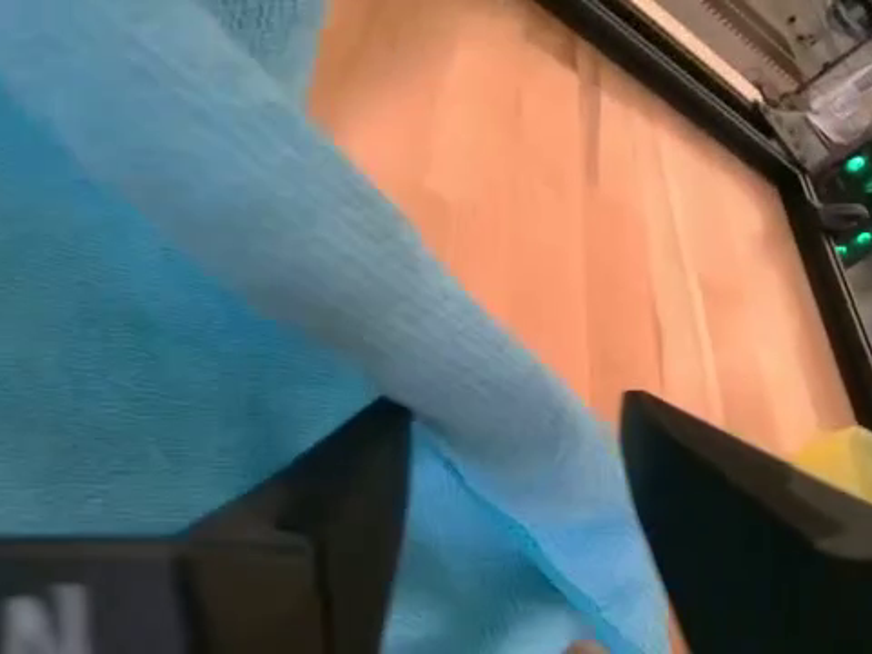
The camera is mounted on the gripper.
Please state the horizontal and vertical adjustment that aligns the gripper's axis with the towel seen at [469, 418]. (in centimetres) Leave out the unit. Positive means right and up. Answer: -0.8, 0.5
